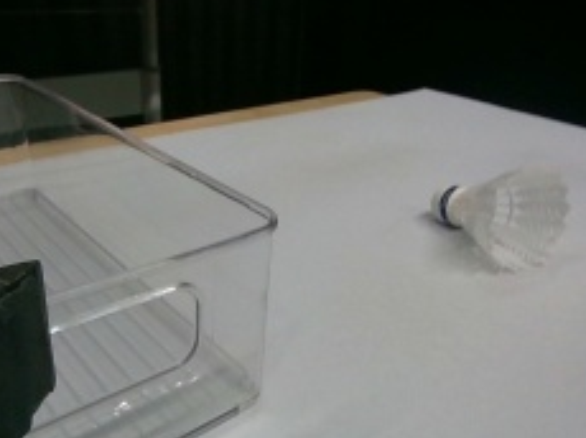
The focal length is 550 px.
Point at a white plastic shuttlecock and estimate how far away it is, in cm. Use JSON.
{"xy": [508, 210], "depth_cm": 32.8}
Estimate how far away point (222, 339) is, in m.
0.186
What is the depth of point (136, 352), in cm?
23.7
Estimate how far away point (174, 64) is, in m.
1.876
